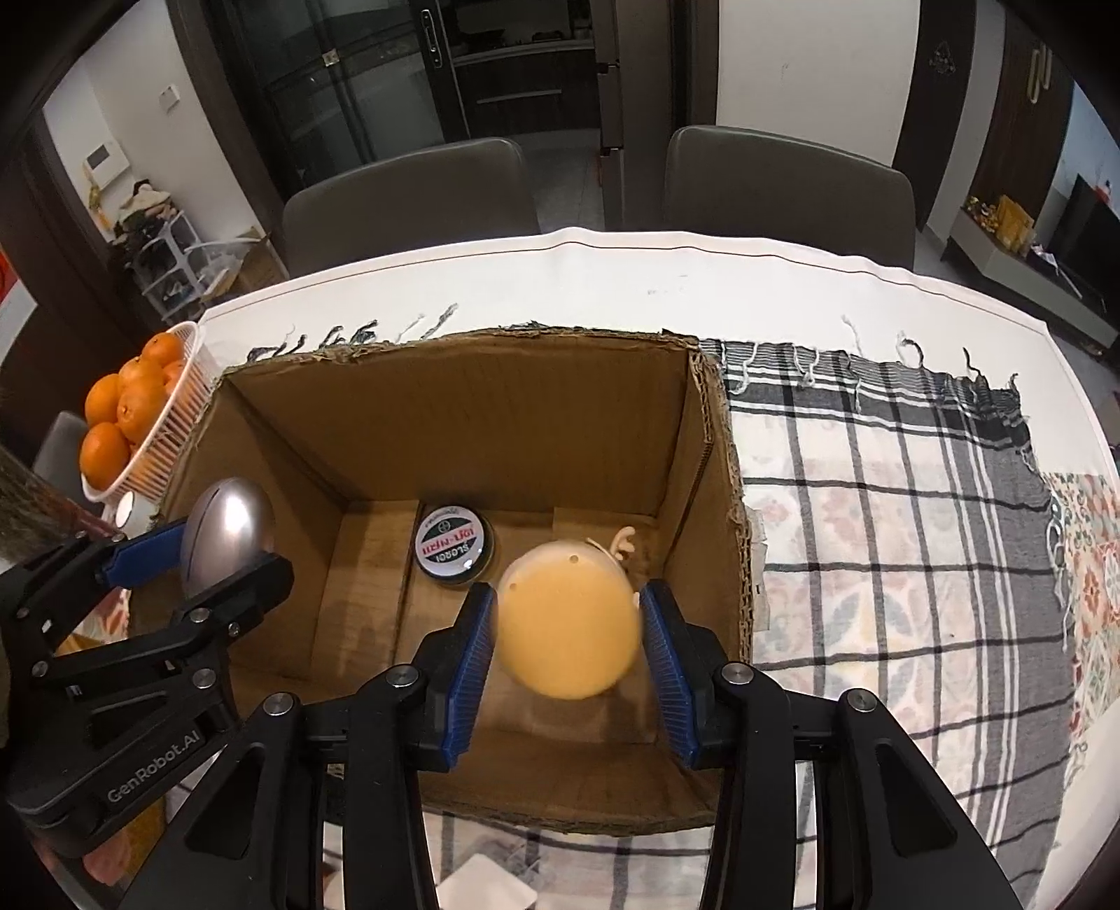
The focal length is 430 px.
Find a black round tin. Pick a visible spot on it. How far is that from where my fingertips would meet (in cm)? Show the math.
Where the fingertips would meet: pixel (570, 601), depth ≈ 12.9 cm
Black round tin: pixel (453, 550), depth ≈ 24.4 cm
Ahead = object depth - fingertip depth = 24.4 - 12.9 = 11.5 cm
Right of the fingertips ≈ -6.7 cm
Down from the fingertips ≈ 0.3 cm
Straight-line distance = √(ahead² + right² + down²) = √(11.5² + (-6.7)² + 0.3²) = 13.3 cm
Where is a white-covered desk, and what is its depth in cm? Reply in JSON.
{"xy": [631, 274], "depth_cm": 38.4}
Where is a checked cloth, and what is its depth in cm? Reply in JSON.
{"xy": [876, 526], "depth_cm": 24.4}
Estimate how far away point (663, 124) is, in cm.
100.5
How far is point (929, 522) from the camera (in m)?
0.238
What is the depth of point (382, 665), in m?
0.228
